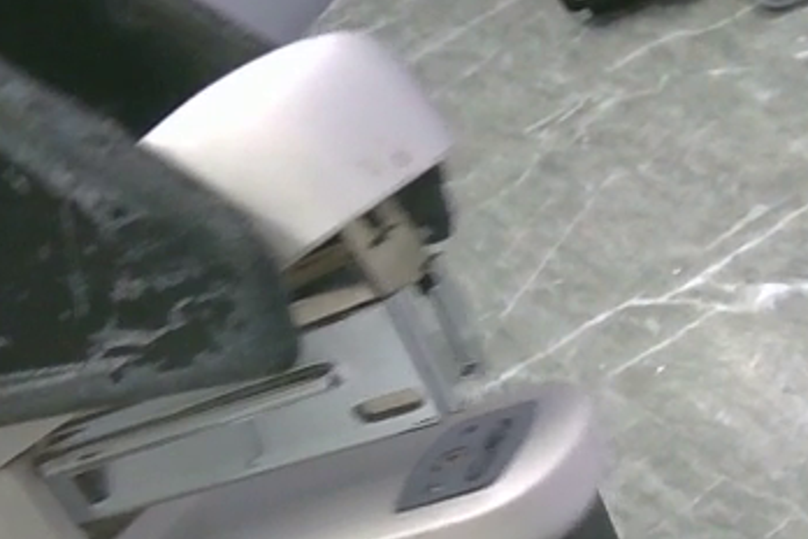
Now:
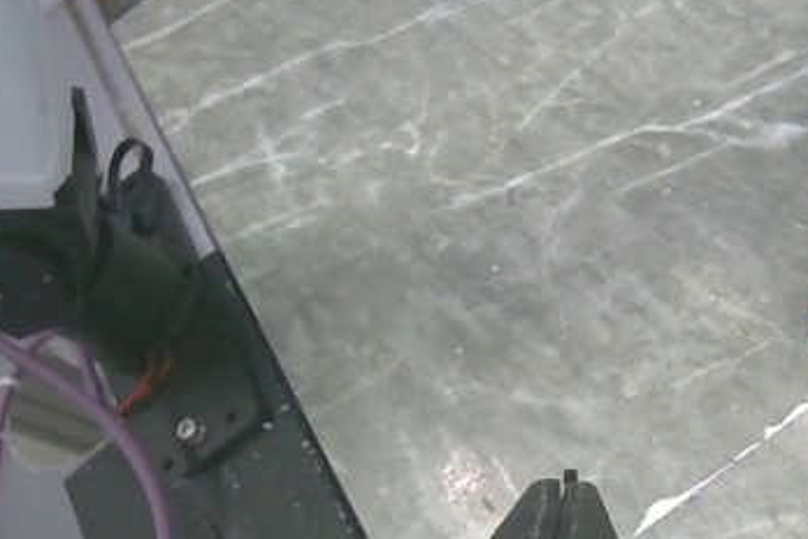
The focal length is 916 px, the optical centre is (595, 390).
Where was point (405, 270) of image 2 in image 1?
hidden
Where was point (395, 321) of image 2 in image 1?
hidden
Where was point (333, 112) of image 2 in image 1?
hidden
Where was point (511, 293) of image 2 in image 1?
hidden
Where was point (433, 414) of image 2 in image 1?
out of view
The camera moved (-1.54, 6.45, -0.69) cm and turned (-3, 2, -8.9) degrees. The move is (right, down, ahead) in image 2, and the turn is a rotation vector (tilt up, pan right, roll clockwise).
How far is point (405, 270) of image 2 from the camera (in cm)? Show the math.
Match in image 1: hidden, so can't triangulate
Estimated depth ≈ 45.9 cm
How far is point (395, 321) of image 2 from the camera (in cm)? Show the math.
Match in image 1: hidden, so can't triangulate
Estimated depth ≈ 44.9 cm
